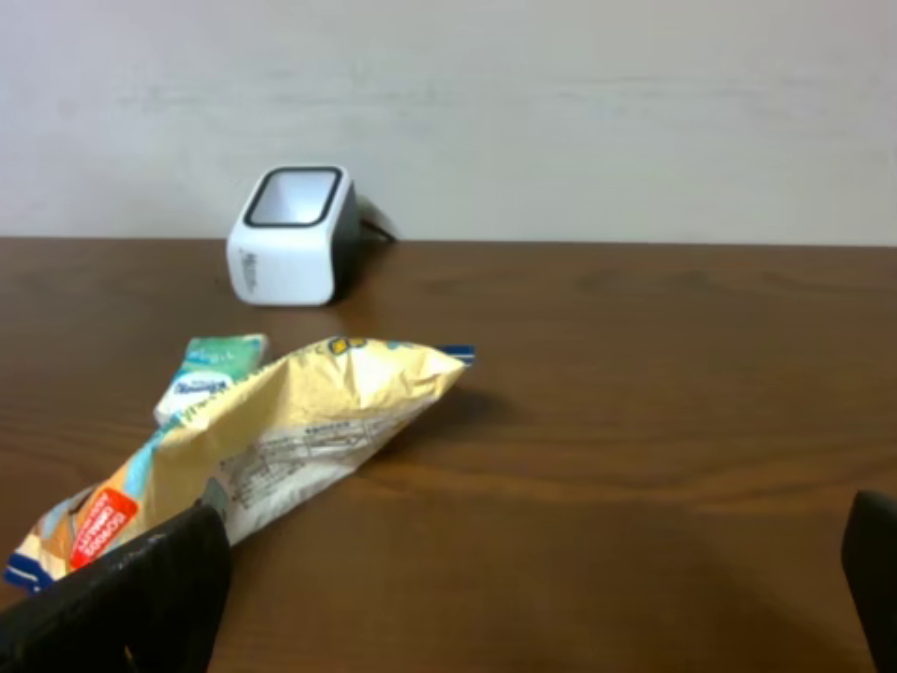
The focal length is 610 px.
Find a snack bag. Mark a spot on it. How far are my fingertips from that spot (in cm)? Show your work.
Where the fingertips would meet: pixel (522, 556), depth ≈ 9.5 cm
Snack bag: pixel (264, 442), depth ≈ 28.3 cm
Forward = object depth - fingertip depth = 28.3 - 9.5 = 18.8 cm
Right of the fingertips ≈ -12.1 cm
Down from the fingertips ≈ 1.6 cm
Distance = √(forward² + right² + down²) = √(18.8² + (-12.1)² + 1.6²) = 22.4 cm
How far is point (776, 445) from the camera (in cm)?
34.9
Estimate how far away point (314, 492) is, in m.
0.325
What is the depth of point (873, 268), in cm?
53.9
